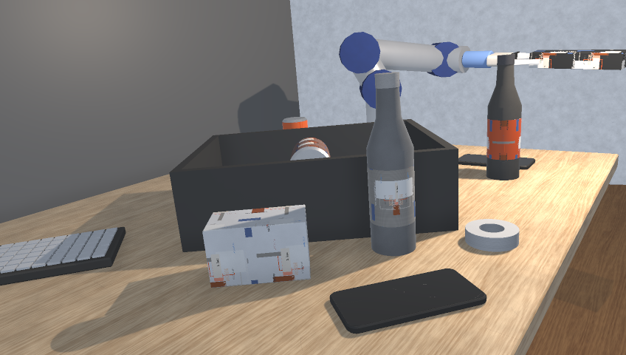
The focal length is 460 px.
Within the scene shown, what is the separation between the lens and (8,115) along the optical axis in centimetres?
85.9

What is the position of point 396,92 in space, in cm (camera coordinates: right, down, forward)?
(10.2, -10.4, 55.6)

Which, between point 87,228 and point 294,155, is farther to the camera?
point 87,228

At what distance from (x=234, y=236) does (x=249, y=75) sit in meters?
0.880

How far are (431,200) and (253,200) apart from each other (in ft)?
0.825

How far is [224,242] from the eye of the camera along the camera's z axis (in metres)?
0.534

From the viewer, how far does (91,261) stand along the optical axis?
0.624 metres

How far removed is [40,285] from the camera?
59.3cm

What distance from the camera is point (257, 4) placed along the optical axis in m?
1.325

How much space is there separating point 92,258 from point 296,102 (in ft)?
3.206

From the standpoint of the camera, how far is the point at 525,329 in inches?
16.66

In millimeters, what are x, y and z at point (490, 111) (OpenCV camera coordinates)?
(334, -124, 855)

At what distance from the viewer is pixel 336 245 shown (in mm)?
641

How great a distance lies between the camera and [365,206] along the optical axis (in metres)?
0.646

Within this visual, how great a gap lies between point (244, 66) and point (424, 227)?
843 mm

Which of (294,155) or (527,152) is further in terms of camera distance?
(527,152)

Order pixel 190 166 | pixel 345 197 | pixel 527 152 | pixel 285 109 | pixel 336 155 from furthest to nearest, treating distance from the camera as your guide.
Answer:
1. pixel 285 109
2. pixel 527 152
3. pixel 336 155
4. pixel 190 166
5. pixel 345 197

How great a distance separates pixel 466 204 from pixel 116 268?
548 mm

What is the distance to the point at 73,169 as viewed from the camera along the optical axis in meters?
0.963

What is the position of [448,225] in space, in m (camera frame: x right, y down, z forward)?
(0.195, 0.068, 0.654)

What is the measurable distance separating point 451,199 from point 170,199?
1.849 feet

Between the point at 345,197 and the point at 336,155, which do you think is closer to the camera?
the point at 345,197

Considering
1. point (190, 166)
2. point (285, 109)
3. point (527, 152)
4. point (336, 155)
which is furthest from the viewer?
point (285, 109)
